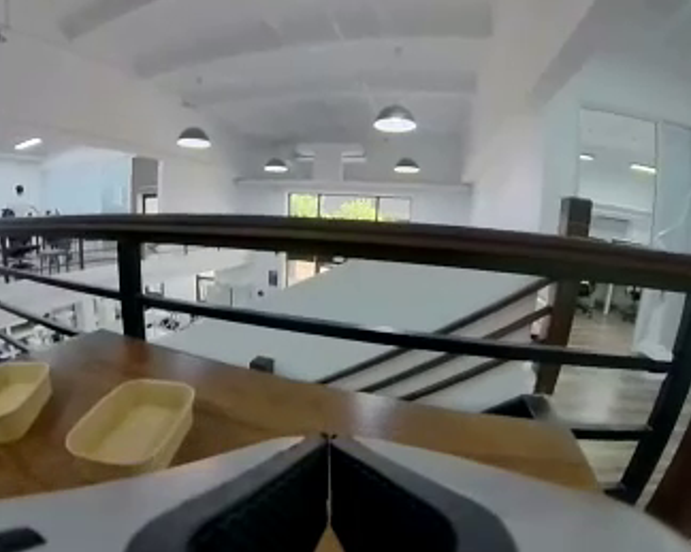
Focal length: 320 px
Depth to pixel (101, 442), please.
30 centimetres, roughly.
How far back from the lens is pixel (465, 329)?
210 centimetres from the camera.
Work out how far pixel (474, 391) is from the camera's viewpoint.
Close to 214 centimetres.
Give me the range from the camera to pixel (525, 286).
About 198 centimetres.
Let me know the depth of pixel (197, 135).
Approximately 465 centimetres.
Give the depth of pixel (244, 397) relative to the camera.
I'd estimate 47 centimetres.
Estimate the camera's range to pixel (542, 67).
190 centimetres, roughly.
